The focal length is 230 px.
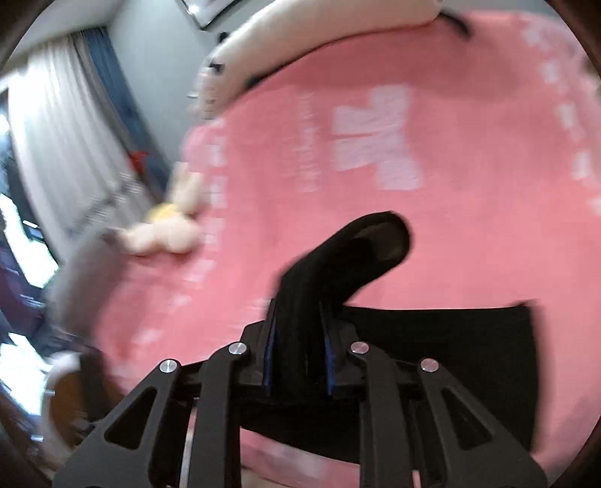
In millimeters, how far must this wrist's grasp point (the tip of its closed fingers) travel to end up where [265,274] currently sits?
408

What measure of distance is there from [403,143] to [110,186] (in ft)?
4.212

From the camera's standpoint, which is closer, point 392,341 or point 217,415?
point 217,415

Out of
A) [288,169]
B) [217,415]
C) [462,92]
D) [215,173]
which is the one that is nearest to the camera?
[217,415]

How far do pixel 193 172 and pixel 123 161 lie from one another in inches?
21.77

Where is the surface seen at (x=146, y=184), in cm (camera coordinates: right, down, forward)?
(-82.9, -32.5, 103.4)

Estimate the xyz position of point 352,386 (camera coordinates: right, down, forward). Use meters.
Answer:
(0.017, 0.044, 0.061)

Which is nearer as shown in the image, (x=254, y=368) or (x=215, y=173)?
(x=254, y=368)

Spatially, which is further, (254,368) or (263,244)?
(263,244)

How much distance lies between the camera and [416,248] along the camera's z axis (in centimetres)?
38.0

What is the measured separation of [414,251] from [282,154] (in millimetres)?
446

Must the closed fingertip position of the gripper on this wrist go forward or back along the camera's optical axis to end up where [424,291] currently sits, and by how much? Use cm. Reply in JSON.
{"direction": "forward", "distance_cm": 16.3}

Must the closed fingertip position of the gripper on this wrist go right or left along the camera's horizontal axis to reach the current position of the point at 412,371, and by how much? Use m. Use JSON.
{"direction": "right", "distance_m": 0.038}

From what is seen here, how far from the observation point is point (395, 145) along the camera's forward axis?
1.557 feet

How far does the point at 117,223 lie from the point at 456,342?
131.0cm

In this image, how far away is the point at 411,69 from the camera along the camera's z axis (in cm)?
40.5

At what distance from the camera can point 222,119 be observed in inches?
28.74

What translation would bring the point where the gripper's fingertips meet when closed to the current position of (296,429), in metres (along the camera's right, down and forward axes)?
(-0.003, 0.158, 0.056)

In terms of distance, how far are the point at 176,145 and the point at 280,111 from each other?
30.97 inches

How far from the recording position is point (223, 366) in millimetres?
66

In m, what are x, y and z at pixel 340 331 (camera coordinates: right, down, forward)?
(0.017, 0.035, 0.086)

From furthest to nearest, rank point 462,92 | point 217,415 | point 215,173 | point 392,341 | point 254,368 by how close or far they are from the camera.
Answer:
point 215,173, point 462,92, point 392,341, point 254,368, point 217,415

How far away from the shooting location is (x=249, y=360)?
2.92 inches

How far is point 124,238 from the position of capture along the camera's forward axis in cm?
66.4

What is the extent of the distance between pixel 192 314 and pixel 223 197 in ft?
1.354

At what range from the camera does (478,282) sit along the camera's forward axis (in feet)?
0.774

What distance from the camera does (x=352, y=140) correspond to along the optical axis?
53.2 centimetres
